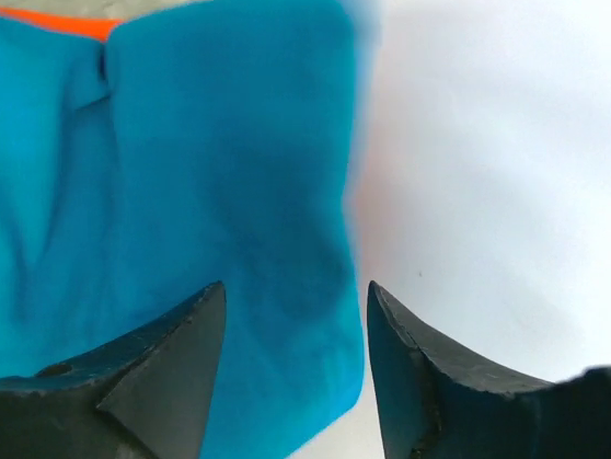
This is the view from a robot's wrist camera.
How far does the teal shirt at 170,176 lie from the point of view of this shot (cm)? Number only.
16.3
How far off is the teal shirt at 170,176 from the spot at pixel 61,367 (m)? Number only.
0.097
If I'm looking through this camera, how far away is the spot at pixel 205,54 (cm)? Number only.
16.0
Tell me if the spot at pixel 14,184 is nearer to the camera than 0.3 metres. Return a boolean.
True
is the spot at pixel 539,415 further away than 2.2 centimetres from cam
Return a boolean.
True
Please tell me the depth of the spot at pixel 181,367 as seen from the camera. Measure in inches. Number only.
3.9
